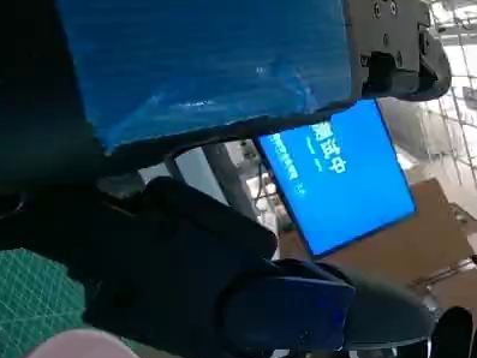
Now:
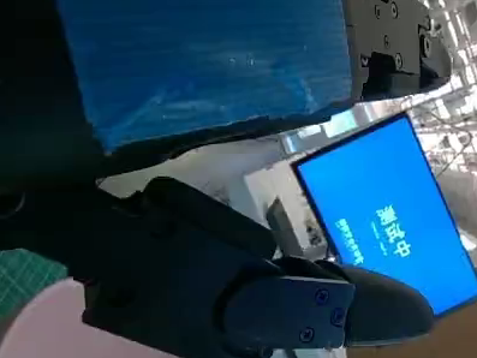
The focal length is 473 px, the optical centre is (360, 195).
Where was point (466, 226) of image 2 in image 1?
[404, 145]
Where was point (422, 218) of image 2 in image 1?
[359, 134]
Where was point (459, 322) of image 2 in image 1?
[393, 238]
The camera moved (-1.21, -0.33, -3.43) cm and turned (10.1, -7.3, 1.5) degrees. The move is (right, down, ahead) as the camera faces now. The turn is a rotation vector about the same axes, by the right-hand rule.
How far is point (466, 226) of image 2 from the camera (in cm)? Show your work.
Match in image 1: (404, 145)
Lens distortion: small
Corrected for the turn = (404, 145) rotated by (-10.1, 7.3, -1.5) degrees = (465, 227)
Shift in x = 465 - 466 = -1 px, too small to triangulate
Depth by eye ≈ 556.5 cm
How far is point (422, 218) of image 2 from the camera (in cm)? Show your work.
Match in image 1: (359, 134)
Lens distortion: small
Corrected for the turn = (359, 134) rotated by (-10.1, 7.3, -1.5) degrees = (419, 217)
Shift in x = 419 - 422 = -3 px, too small to triangulate
Depth by eye ≈ 136.8 cm
